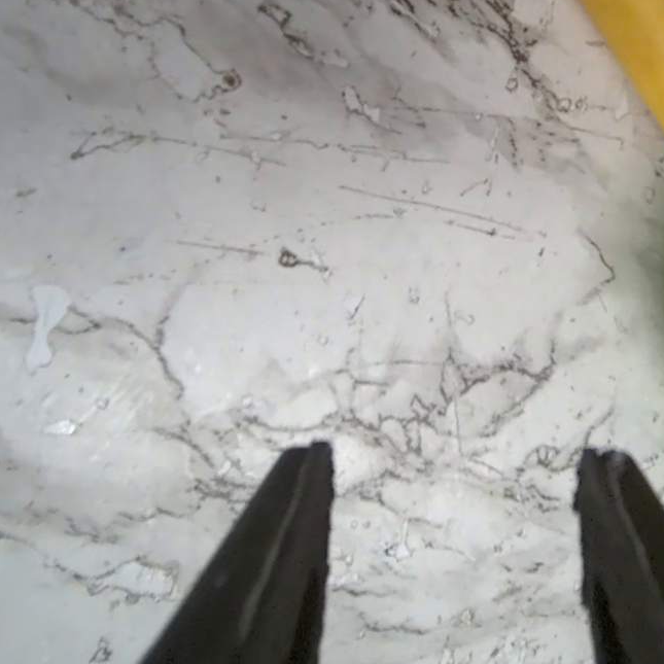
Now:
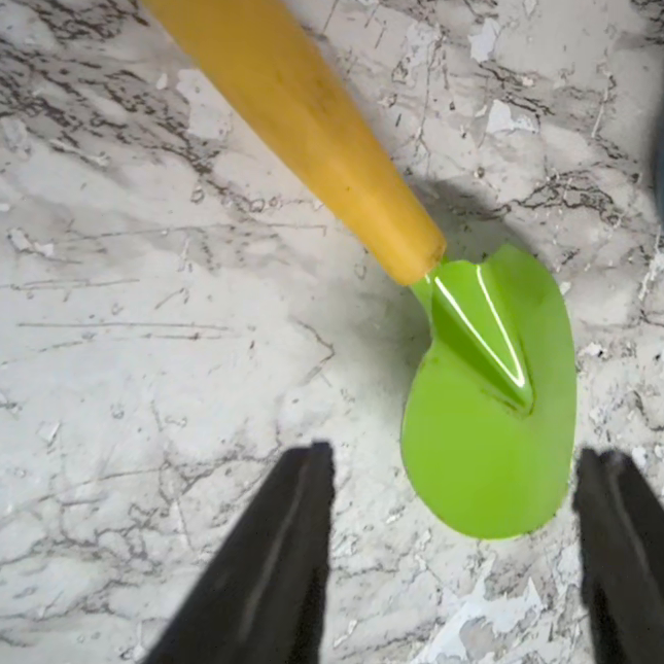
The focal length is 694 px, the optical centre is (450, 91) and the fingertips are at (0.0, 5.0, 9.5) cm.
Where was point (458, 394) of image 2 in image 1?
out of view
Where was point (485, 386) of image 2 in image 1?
out of view
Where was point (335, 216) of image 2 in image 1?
[647, 128]
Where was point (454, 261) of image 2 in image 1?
out of view
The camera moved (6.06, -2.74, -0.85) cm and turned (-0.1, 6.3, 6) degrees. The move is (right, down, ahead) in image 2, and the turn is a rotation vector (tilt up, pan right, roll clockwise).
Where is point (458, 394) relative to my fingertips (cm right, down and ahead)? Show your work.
Same point in image 1: out of view, so can't triangulate
Depth by eye ≈ 18.1 cm
Right of the camera ≈ 0.2 cm
Down from the camera ≈ 7.4 cm
Offset = (right, down, depth) - fingertips = (0.2, 7.4, 18.1) - (0.0, 5.0, 9.5) = (0.2, 2.4, 8.6) cm
Between the fingers? no
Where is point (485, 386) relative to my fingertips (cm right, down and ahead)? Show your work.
Same point in image 1: out of view, so can't triangulate
Depth by eye ≈ 18.3 cm
Right of the camera ≈ 0.9 cm
Down from the camera ≈ 7.3 cm
Offset = (right, down, depth) - fingertips = (0.9, 7.3, 18.3) - (0.0, 5.0, 9.5) = (0.9, 2.3, 8.8) cm
Between the fingers? no
